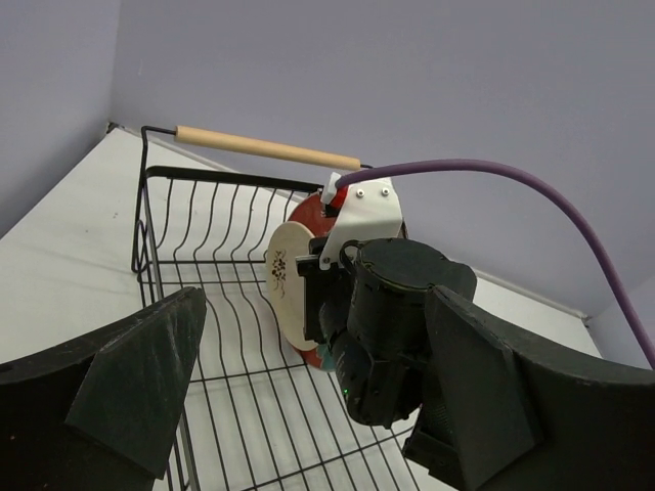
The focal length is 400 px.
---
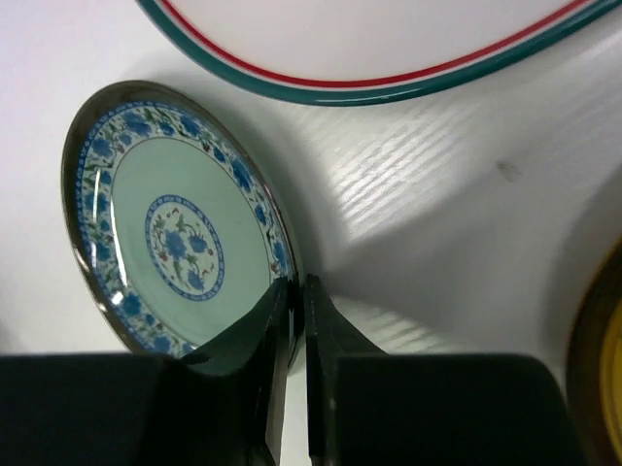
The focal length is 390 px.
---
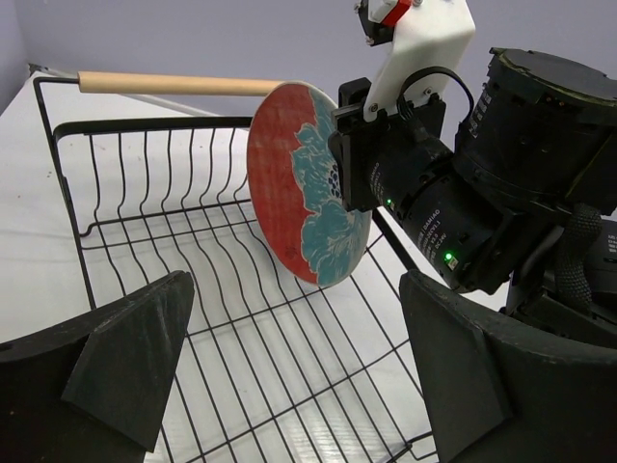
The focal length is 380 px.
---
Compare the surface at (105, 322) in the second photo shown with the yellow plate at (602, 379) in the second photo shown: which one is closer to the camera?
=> yellow plate at (602, 379) in the second photo shown
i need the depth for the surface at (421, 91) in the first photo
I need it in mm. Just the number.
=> 663
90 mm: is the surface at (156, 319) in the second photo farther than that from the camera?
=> yep
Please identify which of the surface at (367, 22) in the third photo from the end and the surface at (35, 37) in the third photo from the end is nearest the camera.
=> surface at (35, 37) in the third photo from the end
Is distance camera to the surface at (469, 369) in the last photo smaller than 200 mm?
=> yep
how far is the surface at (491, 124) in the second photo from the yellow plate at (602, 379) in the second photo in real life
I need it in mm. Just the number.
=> 81
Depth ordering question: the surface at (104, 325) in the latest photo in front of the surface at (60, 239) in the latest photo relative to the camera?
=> yep
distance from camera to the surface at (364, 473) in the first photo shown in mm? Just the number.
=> 447
